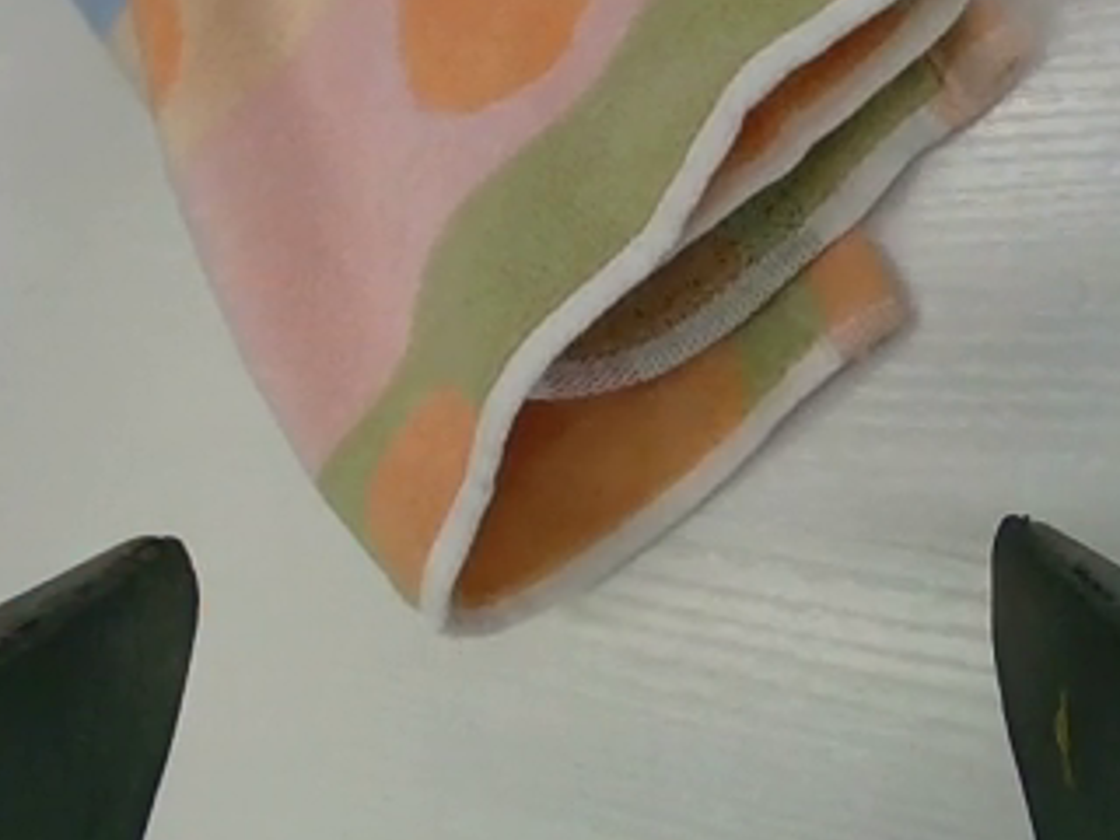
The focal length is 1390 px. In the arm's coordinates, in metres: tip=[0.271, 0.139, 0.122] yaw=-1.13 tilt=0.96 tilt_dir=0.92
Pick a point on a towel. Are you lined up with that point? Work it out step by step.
Towel: pixel (540, 22)
Going straight down, the gripper lands at: (925, 465)
Offset right in the image: about -0.061 m
Offset up in the image: about 0.076 m
Image right, in the arm's axes = (cos(yaw), sin(yaw)) = (cos(-1.13), sin(-1.13)) = (0.427, -0.904)
Image up, in the arm's axes = (-sin(yaw), cos(yaw)) = (0.904, 0.427)
Move = offset right * image right + offset up * image up = -0.061 * (0.427, -0.904) + 0.076 * (0.904, 0.427) = (0.043, 0.088) m
Goal = tip + move = (0.271, 0.139) + (0.043, 0.088) = (0.314, 0.227) m
Distance to move = sqrt(0.043^2 + 0.088^2) = 0.098 m
Lined up (within 0.02 m)? 0.098 >= 0.02, so no
